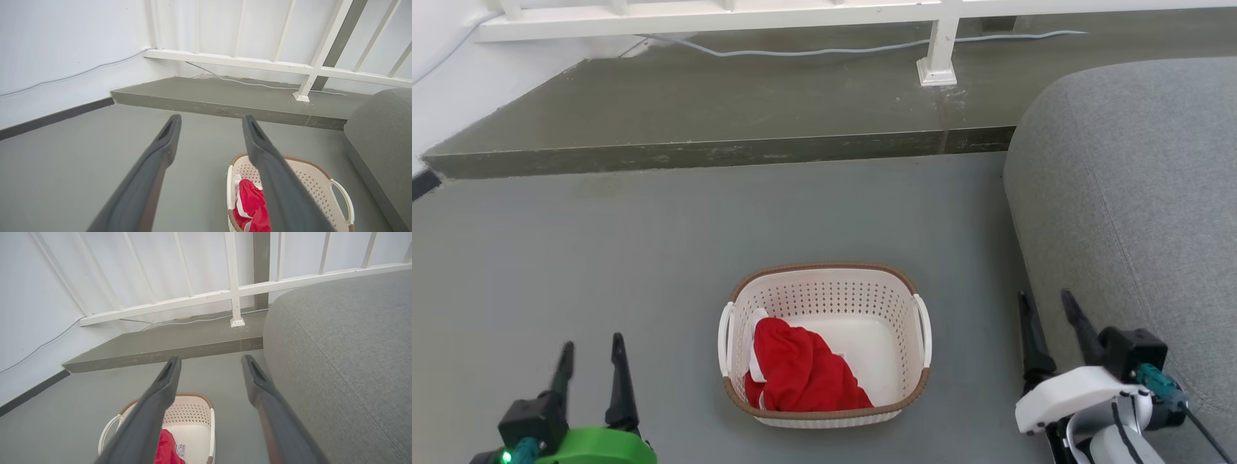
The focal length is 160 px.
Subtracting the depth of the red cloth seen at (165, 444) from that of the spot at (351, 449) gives -23.0 cm.
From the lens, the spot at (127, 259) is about 90.2 cm away.
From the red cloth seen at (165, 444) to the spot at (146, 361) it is 51.4 cm.
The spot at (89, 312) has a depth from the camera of 84.9 cm.
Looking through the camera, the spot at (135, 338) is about 96.6 cm away.
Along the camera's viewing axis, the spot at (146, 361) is 84.6 cm out.
